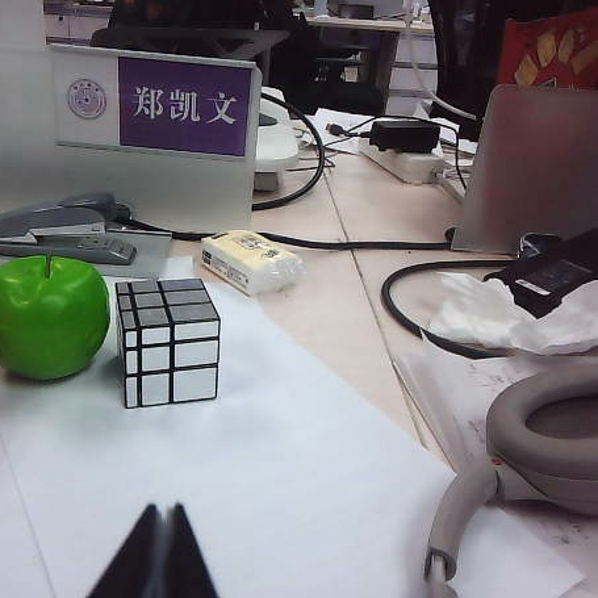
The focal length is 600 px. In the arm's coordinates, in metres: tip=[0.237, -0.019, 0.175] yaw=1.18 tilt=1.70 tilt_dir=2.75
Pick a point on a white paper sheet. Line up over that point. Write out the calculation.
White paper sheet: at (226, 480)
Where the gripper would land: below the image
Error right in the image ≈ 0.015 m
Error up in the image ≈ 0.175 m
Image right, in the arm's axes = (cos(yaw), sin(yaw)) = (cos(1.18), sin(1.18)) = (0.381, 0.925)
Image up, in the arm's axes = (-sin(yaw), cos(yaw)) = (-0.925, 0.381)
Move = error right * image right + error up * image up = 0.015 * (0.381, 0.925) + 0.175 * (-0.925, 0.381) = (-0.156, 0.081) m
Goal = tip + move = (0.237, -0.019) + (-0.156, 0.081) = (0.081, 0.062) m
Distance to move = sqrt((-0.156)^2 + 0.081^2) = 0.176 m
Lined up before the move (within 0.02 m)? 0.176 >= 0.02, so no
